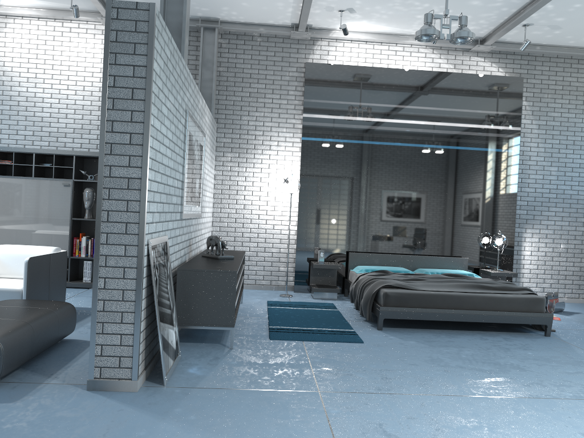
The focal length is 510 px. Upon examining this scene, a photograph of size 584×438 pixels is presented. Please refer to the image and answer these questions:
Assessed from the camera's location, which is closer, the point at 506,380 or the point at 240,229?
the point at 506,380

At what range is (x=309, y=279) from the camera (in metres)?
7.69

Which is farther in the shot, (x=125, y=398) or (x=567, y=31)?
(x=567, y=31)

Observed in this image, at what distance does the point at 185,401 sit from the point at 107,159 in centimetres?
160

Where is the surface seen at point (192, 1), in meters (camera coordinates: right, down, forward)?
(-1.35, -2.95, 6.85)

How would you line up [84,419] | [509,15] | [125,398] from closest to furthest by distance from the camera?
[84,419] → [125,398] → [509,15]

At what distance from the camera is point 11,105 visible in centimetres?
754

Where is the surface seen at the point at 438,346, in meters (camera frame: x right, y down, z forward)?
(1.40, 1.22, 4.84)

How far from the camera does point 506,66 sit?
799cm

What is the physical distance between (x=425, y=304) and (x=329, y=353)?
5.05 ft

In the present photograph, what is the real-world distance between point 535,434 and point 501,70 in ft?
21.3

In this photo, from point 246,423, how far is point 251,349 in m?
1.53

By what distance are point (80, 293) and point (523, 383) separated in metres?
5.35

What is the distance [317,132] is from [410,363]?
4310 millimetres

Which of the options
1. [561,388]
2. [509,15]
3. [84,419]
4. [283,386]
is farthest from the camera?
[509,15]

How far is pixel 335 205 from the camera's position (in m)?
7.70

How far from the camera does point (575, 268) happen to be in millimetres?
8099

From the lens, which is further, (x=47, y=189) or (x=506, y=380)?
(x=47, y=189)

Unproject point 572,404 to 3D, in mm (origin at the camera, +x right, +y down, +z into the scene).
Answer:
(1915, 1262, 3448)

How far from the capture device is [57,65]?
7.58m

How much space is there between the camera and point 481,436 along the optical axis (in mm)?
2854

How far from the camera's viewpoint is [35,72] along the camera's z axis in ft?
24.8

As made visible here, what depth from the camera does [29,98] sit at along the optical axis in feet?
24.8
